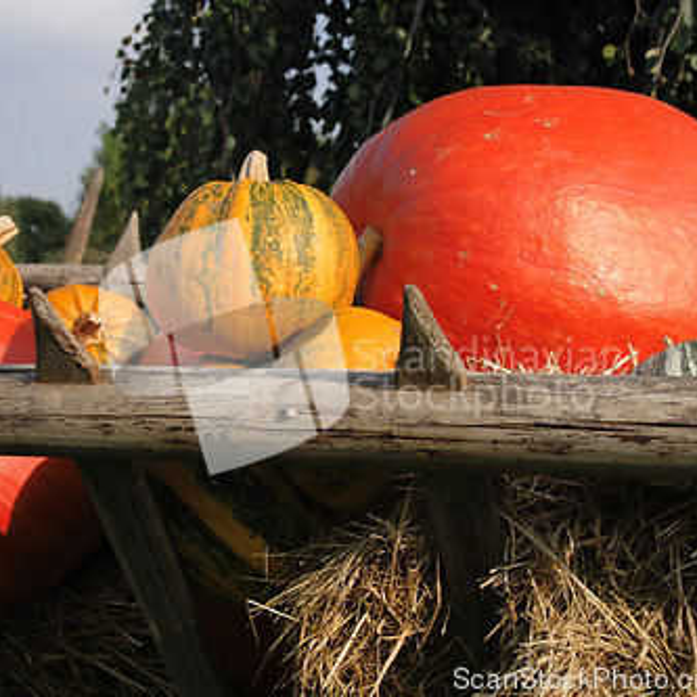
Input: I'm curious how wide the wooden post at (130,520) is. Use m. Digits only.
Output: 0.04
Input: Does the green striped pumpkin at (250,264) have a width larger than 0.088 metres?
Output: Yes
Input: How far does the camera sit from the wooden post at (130,520) in m? Digits only.
Output: 1.13
Input: Work out whether the orange gourd at (103,323) or the green striped pumpkin at (250,264) is the more distant one.
Output: orange gourd
